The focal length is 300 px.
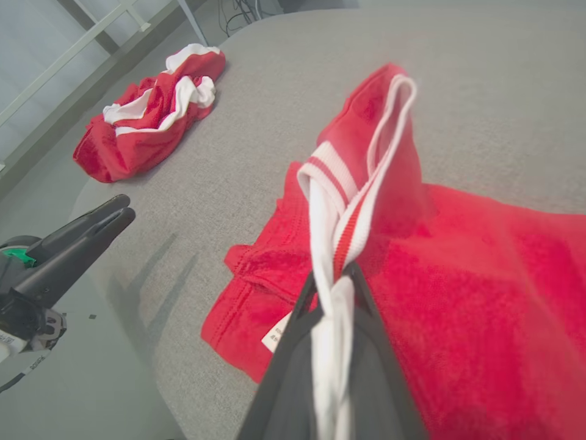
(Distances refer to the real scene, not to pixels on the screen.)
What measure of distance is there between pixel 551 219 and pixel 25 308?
298mm

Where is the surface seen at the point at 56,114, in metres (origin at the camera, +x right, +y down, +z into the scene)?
(-1.161, -0.515, 1.632)

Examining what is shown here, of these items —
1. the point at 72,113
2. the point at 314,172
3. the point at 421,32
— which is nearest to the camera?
the point at 314,172

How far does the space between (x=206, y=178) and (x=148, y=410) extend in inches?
8.28

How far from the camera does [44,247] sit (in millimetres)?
244

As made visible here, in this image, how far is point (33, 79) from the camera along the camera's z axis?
1.555m

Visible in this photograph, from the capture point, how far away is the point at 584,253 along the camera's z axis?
11.4 centimetres

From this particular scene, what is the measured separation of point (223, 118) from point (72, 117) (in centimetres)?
167.0

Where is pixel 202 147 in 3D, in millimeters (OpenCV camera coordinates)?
(-99, -79, 353)

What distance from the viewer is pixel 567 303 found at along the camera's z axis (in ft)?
0.358

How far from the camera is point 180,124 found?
1.225ft

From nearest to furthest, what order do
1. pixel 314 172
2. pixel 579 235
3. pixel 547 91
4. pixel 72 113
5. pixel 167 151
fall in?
pixel 314 172 → pixel 579 235 → pixel 547 91 → pixel 167 151 → pixel 72 113

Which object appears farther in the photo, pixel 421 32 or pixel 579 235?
pixel 421 32

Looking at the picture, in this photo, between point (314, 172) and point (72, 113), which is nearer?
point (314, 172)

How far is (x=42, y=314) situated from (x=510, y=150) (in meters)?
0.314

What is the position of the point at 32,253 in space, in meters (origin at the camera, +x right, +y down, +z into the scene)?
(-0.199, 0.026, 0.247)

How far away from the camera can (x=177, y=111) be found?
14.50 inches

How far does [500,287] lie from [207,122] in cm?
35.5

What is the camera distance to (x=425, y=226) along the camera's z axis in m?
0.149

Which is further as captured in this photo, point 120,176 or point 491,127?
point 120,176

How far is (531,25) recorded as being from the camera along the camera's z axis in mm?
240

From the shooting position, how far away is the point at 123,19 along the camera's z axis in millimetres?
1686
